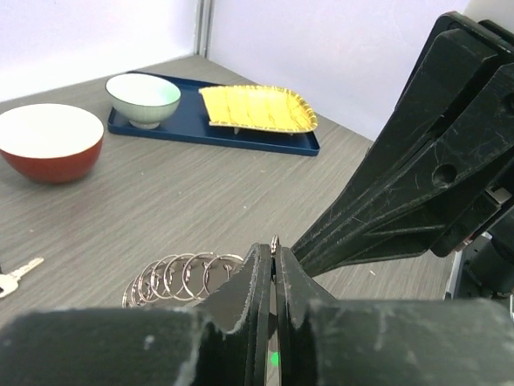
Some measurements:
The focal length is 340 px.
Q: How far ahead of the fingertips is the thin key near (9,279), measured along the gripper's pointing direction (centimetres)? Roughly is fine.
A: ~8 centimetres
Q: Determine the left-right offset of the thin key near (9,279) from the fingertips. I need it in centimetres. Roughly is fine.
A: 25 centimetres left
